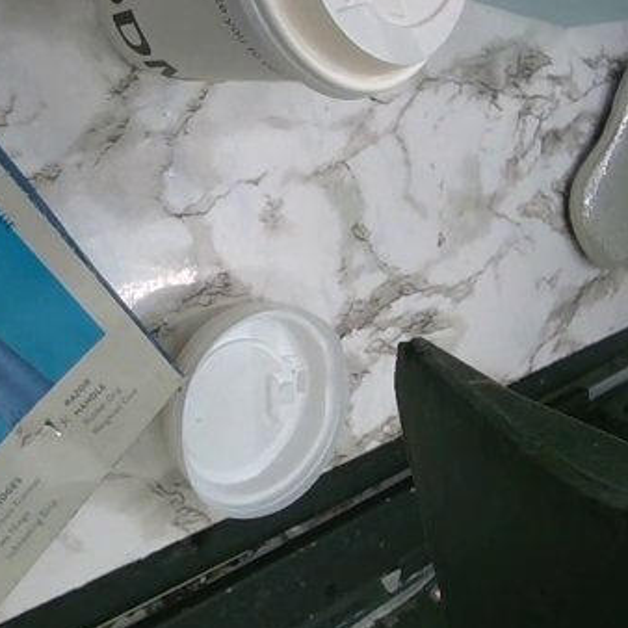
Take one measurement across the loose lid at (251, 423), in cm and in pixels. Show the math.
Actual size ≈ 9.1 cm
Edges: (228, 517), (281, 306)
Size in pixels = √((281 − 228)² + (517 − 306)²) = 218 px
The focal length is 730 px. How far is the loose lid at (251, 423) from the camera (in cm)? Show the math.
Depth = focal length × actual size ÷ size in pixels = 730 × 9.1 ÷ 218 = 30.5 cm
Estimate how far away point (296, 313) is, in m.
0.32
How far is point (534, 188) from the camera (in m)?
0.47
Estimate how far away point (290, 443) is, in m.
0.34
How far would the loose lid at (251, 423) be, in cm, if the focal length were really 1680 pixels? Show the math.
Depth = focal length × actual size ÷ size in pixels = 1680 × 9.1 ÷ 218 = 70.1 cm
